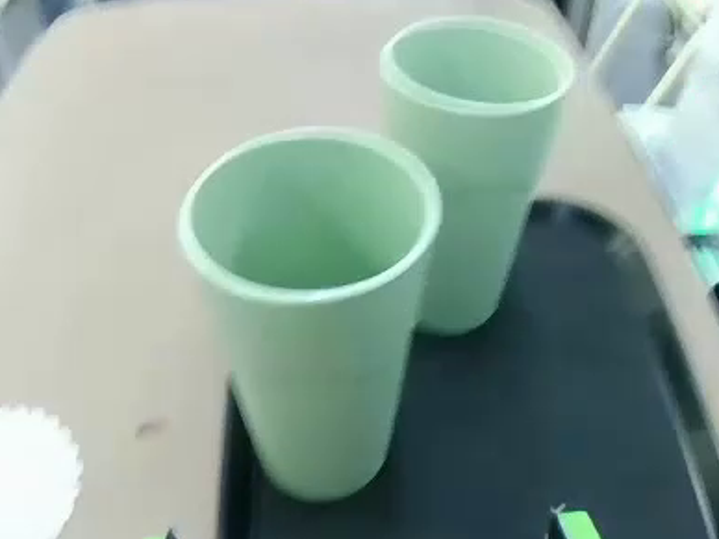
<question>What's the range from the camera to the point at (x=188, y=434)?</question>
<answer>343 millimetres</answer>
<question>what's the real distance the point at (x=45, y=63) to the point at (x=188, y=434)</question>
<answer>494 millimetres</answer>
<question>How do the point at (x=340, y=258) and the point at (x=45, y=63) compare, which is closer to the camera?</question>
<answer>The point at (x=340, y=258)</answer>
